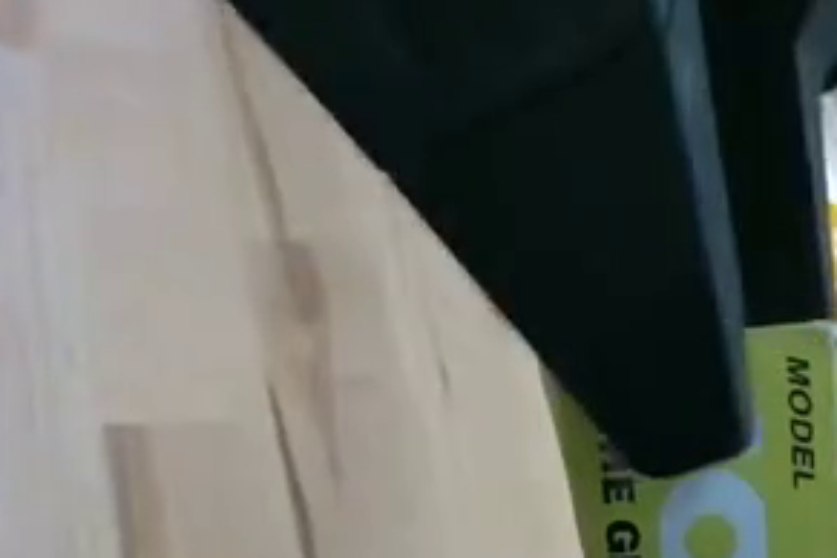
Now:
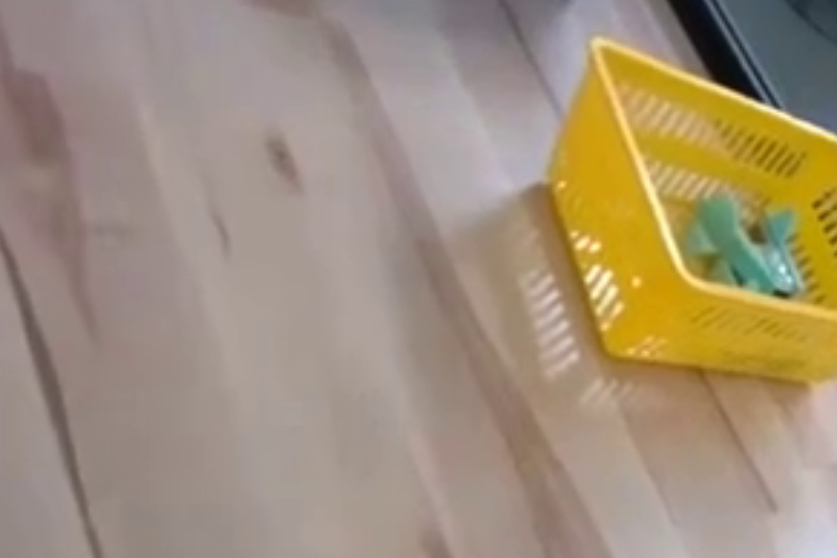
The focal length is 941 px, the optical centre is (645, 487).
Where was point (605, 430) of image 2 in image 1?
hidden
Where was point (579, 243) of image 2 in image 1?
hidden
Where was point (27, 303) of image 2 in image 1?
[290, 456]
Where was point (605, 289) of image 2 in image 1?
hidden
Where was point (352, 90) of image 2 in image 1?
hidden
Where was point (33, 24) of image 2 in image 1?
[303, 196]
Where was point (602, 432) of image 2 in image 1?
out of view
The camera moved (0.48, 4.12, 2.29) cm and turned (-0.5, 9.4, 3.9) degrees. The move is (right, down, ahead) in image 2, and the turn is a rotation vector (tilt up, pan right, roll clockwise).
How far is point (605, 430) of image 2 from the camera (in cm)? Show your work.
Same point in image 1: hidden, so can't triangulate
Estimated depth ≈ 32.5 cm
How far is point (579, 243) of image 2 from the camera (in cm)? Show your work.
Same point in image 1: hidden, so can't triangulate
Estimated depth ≈ 35.0 cm
